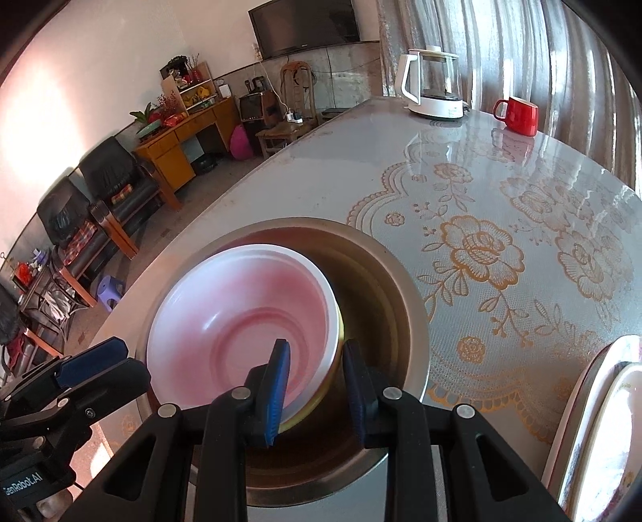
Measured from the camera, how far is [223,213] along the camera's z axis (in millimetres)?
303

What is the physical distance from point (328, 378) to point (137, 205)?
8.176 ft

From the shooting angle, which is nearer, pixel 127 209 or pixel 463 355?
pixel 463 355

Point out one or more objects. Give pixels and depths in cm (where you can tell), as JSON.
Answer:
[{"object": "red mug", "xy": [519, 114]}, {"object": "white bowl", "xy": [240, 313], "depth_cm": 16.8}, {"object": "white-and-glass kettle", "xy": [433, 86]}]

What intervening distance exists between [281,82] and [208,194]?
4.164 ft

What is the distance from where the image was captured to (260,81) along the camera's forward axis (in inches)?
70.22

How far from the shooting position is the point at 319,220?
0.165 m

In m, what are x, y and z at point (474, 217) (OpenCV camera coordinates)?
(0.168, -0.067, 0.215)

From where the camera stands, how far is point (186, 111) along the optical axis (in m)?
1.935

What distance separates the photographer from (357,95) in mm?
1546

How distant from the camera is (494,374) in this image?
4.95 inches

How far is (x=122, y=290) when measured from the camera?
1.565m

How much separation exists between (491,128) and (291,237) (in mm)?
554

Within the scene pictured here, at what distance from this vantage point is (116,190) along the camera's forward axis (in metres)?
1.704

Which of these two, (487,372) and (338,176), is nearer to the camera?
(487,372)

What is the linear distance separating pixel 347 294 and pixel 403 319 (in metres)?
0.044

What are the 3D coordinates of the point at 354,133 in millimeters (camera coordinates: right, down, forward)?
(73, -275, 398)

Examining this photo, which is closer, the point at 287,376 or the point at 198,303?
the point at 287,376
